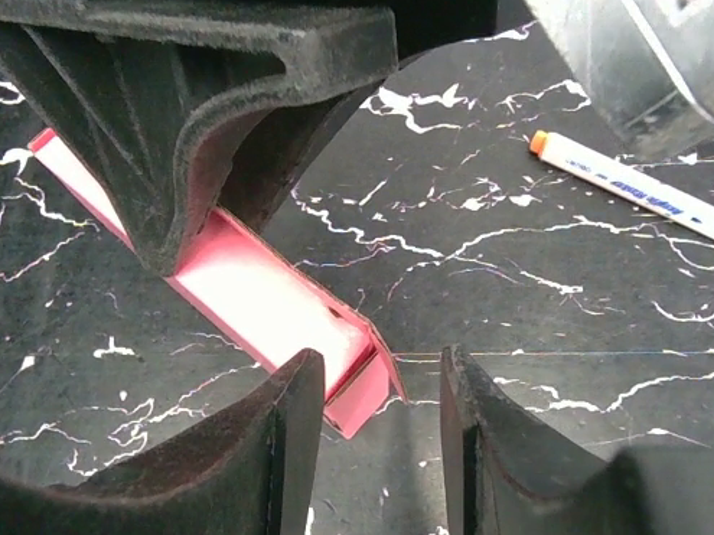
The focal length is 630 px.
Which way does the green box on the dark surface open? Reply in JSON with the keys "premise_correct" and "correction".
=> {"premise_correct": false, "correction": "The box on the dark surface is pink or red, not green."}
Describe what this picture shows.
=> A gripper's dark fingers are over a black surface with white marble-like veins, where a long pinkish-red box, a marker and part of a clear plastic item can be seen.
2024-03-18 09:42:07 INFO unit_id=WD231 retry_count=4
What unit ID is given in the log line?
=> The unit ID in the log line is WD231.
Depth of the orange-tipped pen at (659, 201) from the viewer? Use centimetres. Format: JSON
=> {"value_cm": 26.1}
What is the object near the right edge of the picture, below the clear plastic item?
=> A white marker with an orange end
